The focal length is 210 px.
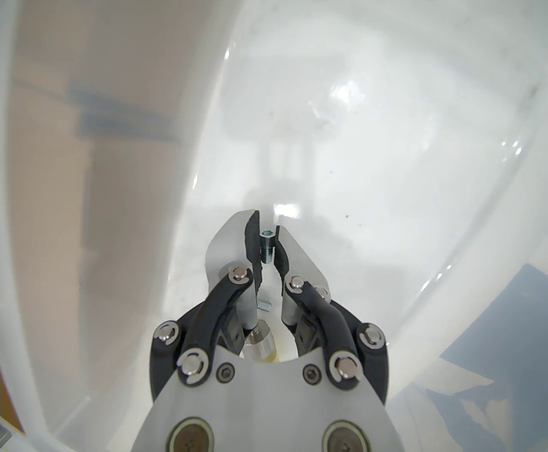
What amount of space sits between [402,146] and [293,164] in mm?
60

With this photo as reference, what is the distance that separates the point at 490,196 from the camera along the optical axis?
4.33 inches

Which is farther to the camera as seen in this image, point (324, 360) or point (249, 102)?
point (249, 102)

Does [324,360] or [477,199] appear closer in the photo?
[324,360]

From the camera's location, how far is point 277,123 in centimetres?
11.4

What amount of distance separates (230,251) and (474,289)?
16.2cm

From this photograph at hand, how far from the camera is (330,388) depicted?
55mm

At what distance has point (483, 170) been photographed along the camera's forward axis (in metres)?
0.106

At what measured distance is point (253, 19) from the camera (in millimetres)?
100

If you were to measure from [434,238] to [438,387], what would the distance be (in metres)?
0.139

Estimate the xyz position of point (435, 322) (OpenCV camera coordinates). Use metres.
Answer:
(0.121, 0.066, 0.140)

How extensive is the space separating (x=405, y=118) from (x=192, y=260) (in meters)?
0.157

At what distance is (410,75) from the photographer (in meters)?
0.099

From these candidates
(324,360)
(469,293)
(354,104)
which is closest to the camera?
(324,360)

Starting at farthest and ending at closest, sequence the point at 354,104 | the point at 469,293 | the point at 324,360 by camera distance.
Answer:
the point at 469,293 > the point at 354,104 > the point at 324,360

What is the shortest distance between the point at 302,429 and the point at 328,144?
0.397 ft

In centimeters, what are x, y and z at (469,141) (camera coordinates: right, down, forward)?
(11.1, -4.9, 10.3)

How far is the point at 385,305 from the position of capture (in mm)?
141

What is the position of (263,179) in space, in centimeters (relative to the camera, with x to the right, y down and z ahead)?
(-0.2, -3.1, 12.4)

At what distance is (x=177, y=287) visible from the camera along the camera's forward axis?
15.8 cm

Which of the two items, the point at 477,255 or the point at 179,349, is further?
the point at 477,255

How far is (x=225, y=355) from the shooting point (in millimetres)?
64

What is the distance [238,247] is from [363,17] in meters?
0.131
